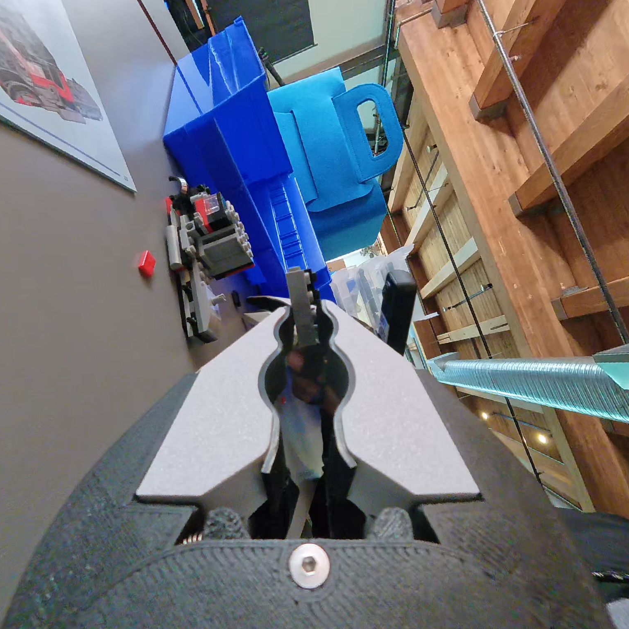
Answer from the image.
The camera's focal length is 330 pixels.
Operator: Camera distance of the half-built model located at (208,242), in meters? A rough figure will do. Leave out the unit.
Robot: 0.24
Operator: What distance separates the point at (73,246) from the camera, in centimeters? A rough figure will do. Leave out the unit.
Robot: 14
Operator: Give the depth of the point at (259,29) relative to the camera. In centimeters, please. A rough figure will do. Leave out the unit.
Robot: 398
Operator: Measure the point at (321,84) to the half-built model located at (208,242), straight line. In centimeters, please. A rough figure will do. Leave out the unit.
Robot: 64
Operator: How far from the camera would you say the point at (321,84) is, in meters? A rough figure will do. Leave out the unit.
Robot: 0.71
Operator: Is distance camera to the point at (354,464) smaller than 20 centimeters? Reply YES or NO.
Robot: YES
